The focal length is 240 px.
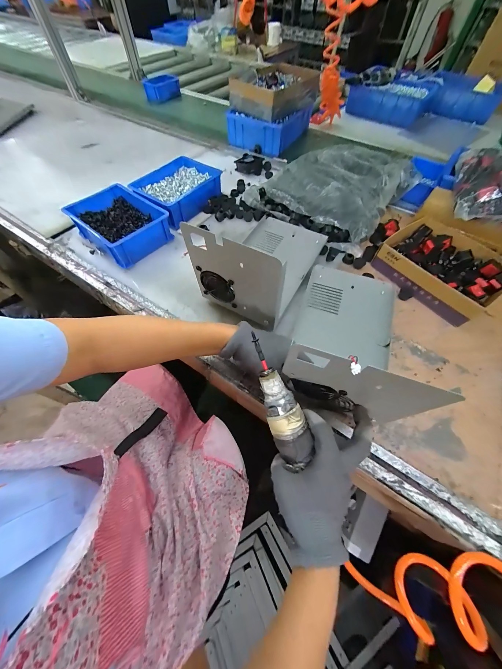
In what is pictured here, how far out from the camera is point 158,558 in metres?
0.308

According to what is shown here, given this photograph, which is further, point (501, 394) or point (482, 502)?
point (501, 394)

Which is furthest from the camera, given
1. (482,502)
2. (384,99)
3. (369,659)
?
(384,99)

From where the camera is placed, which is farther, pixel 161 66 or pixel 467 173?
pixel 161 66

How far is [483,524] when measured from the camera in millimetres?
282

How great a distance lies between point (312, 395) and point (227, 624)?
0.493 m

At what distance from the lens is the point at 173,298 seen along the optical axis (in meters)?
0.473

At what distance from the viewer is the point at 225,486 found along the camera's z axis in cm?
37.0

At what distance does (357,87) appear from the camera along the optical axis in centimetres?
92.1

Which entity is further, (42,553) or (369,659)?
(369,659)

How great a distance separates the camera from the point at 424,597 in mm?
495

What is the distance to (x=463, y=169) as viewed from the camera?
52.1 cm

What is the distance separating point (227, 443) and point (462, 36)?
8.936ft

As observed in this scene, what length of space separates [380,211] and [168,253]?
1.670 feet

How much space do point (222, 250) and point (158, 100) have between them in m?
1.313

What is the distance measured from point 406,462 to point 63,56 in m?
1.628

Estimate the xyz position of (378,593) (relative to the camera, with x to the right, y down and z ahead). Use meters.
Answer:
(0.152, 0.309, 0.281)

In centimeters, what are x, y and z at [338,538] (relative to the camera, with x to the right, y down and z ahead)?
(8.2, 19.2, 22.2)

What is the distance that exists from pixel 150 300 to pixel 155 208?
0.222m

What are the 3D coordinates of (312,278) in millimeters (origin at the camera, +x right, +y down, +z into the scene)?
(119, -108, 453)

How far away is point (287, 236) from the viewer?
53.3cm

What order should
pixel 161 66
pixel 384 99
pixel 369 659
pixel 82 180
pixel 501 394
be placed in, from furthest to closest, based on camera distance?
pixel 161 66 > pixel 384 99 > pixel 82 180 > pixel 369 659 > pixel 501 394

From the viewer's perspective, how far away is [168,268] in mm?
521
